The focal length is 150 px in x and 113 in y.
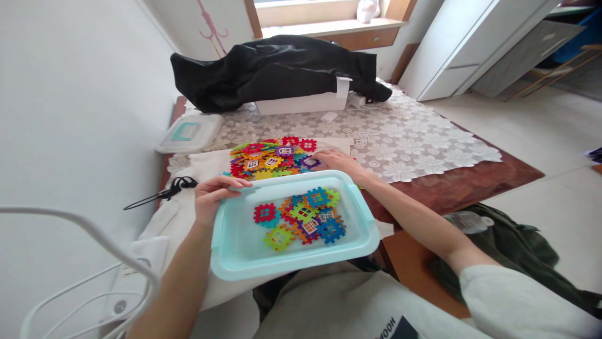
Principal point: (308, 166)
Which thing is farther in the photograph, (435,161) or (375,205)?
(435,161)

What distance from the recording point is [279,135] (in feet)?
1.72

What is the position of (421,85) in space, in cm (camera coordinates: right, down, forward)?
(133.0, -126.9, 175.7)

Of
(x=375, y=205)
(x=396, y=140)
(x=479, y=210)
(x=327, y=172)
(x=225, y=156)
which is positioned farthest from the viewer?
(x=479, y=210)

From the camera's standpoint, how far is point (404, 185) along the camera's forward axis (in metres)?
0.40

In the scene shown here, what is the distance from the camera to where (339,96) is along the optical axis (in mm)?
492

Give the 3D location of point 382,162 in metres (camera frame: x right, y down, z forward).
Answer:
(0.221, -0.019, 0.446)

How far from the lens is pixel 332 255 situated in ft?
0.66

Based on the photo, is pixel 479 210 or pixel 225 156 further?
pixel 479 210

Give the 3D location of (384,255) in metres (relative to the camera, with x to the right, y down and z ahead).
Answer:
(0.287, 0.447, 0.566)

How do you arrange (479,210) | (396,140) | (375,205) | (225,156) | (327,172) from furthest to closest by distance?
(479,210) > (396,140) > (225,156) > (375,205) > (327,172)

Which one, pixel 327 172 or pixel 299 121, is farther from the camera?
pixel 299 121

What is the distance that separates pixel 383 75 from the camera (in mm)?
2014

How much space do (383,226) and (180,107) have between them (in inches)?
37.40

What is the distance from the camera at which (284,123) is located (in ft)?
1.86

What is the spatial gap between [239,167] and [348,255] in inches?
14.39

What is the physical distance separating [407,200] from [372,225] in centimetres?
13.3

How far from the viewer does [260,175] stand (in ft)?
1.27

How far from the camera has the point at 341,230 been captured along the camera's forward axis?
315mm

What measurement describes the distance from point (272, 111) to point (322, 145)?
282mm

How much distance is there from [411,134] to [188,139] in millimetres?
782

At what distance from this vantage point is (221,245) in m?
0.22

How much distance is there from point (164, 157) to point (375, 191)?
66.4 centimetres
